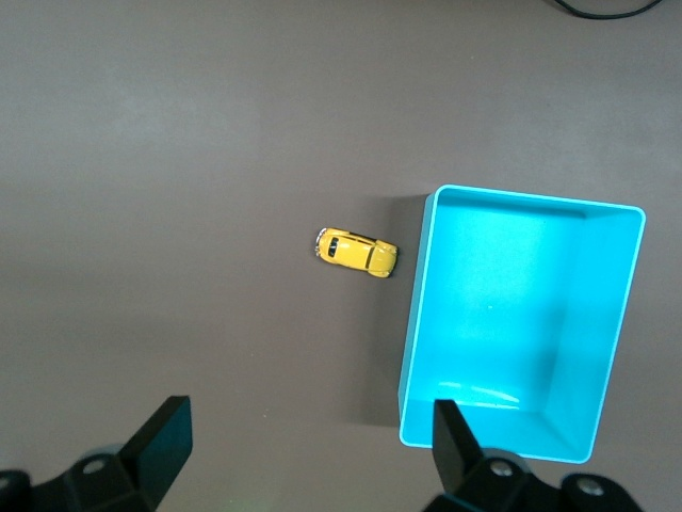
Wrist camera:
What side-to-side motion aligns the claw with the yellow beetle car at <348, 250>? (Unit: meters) right 0.022
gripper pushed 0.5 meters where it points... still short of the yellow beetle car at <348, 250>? no
